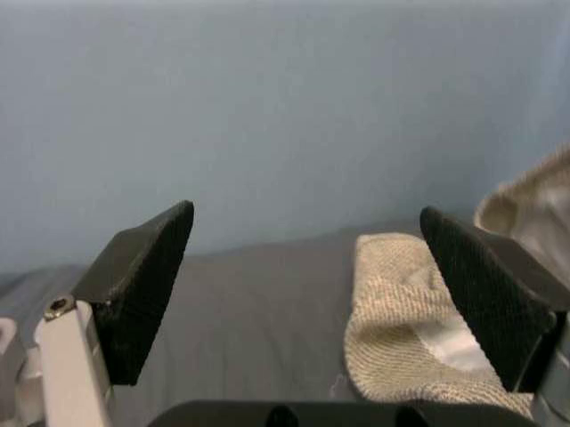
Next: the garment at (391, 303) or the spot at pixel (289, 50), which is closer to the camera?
The garment at (391, 303)

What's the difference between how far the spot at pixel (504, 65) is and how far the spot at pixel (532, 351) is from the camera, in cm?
55.3 cm

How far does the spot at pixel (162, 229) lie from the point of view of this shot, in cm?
9.9 cm

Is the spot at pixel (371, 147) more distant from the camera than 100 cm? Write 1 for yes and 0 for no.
0

